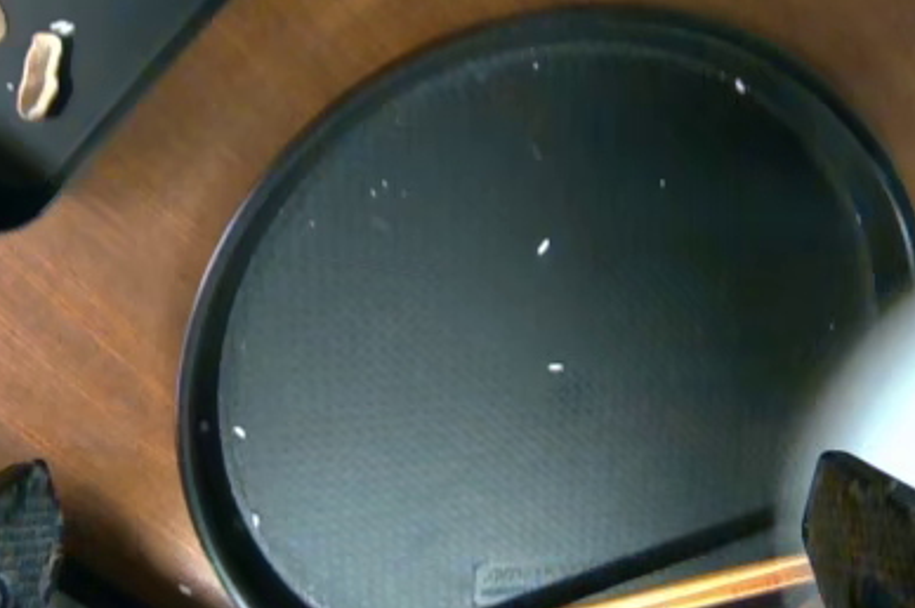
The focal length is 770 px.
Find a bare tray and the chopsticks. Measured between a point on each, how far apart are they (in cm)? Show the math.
Bare tray: at (557, 274), depth ≈ 35.6 cm
Chopsticks: at (630, 602), depth ≈ 40.7 cm
Gap across the image ≈ 18.4 cm
Depth gap = 40.7 - 35.6 = 5.1 cm
Straight-line distance = sqrt(gap across the image^2 + depth gap^2) = sqrt(18.4^2 + 5.1^2) = 19.1 cm
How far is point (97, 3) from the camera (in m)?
0.294
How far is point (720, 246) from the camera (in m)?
0.368
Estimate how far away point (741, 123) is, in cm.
35.5
